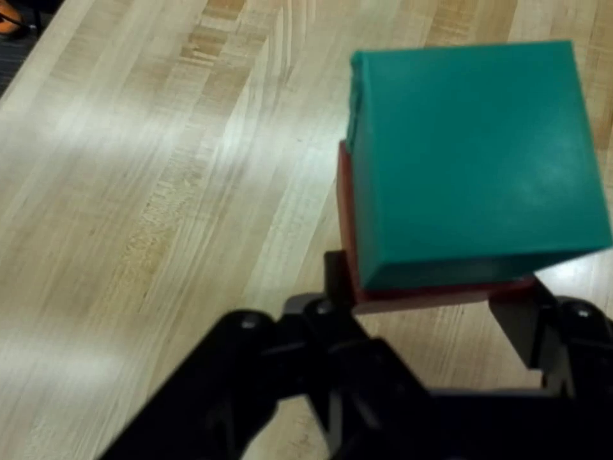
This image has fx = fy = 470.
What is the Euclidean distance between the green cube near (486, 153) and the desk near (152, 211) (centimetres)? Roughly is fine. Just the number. 24
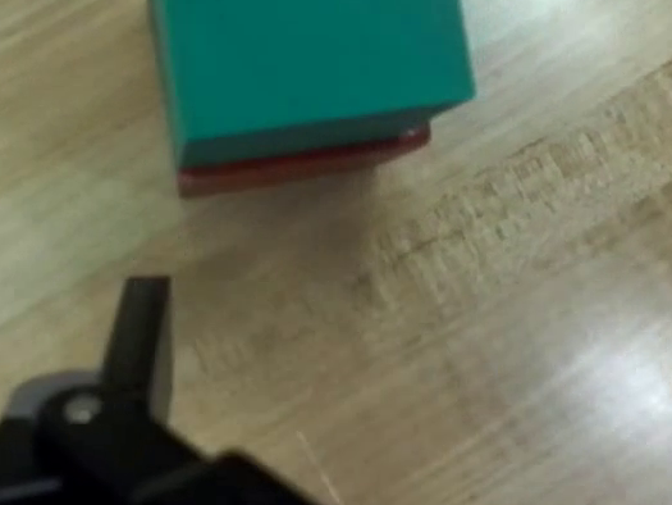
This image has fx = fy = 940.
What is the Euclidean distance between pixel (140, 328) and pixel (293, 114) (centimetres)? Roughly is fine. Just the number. 4
